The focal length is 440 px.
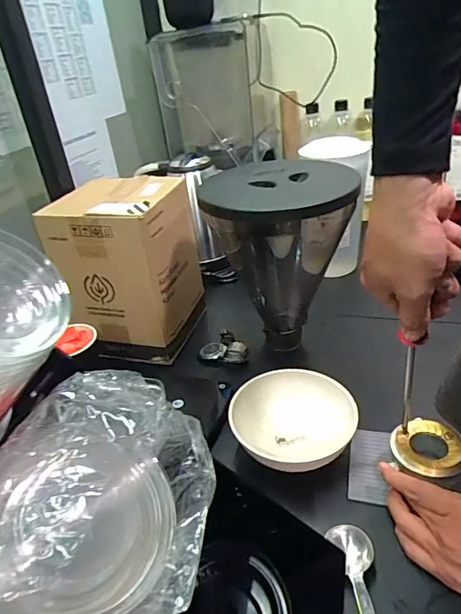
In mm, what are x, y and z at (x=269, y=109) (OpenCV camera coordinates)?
(101, -508, 1138)

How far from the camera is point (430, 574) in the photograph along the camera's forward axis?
0.385 metres

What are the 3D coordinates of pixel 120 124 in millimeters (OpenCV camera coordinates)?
(-235, -388, 937)

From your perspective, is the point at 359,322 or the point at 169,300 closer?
the point at 169,300

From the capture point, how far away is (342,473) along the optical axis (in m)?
0.478

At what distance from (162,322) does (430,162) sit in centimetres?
43.6

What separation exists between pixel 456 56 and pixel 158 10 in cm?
101.7

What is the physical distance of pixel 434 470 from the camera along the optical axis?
0.426m

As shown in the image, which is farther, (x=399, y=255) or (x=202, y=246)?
(x=202, y=246)

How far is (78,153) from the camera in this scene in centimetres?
82.6

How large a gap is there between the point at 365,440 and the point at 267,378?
13.7 centimetres

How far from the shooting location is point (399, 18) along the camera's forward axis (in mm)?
292

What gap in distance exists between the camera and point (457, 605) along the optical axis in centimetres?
36.4

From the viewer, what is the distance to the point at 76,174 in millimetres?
829

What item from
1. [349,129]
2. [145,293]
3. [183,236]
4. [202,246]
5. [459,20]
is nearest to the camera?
[459,20]

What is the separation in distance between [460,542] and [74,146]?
2.693ft

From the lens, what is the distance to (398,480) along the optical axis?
1.356ft

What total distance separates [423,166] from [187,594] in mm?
292

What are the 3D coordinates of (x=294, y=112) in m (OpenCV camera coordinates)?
(0.154, -0.468, 1.069)

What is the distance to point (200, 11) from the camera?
2.800ft

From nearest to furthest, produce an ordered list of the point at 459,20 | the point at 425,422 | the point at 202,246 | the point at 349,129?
1. the point at 459,20
2. the point at 425,422
3. the point at 202,246
4. the point at 349,129

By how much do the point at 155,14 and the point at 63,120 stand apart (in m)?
0.493

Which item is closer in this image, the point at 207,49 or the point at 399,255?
the point at 399,255
